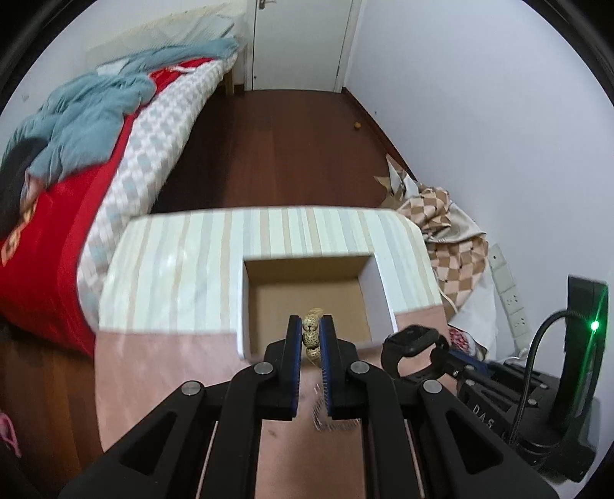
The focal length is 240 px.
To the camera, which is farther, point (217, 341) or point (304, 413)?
point (217, 341)

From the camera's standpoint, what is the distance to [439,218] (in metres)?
0.72

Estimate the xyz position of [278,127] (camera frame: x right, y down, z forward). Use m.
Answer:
(-0.202, -0.892, 1.389)

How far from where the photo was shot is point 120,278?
0.31 m

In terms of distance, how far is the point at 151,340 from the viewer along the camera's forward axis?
27.2 centimetres

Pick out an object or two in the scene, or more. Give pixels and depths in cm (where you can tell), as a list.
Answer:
- tan bead bracelet [311, 338]
- striped cloth [184, 268]: 33.7 cm

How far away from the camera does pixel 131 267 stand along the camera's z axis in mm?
320

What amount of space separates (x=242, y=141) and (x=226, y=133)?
177 mm

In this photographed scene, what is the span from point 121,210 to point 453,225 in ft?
3.31

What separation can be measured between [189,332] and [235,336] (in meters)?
0.07

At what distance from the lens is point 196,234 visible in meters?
0.37

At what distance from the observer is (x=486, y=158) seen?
651mm

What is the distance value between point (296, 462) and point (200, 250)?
0.35m

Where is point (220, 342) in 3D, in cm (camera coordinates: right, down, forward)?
(-12.1, 11.2, 29.1)

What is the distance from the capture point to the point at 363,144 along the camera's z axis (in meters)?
1.41

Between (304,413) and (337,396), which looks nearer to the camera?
(337,396)

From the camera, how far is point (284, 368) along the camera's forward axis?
7.9 centimetres

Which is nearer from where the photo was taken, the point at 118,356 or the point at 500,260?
the point at 118,356
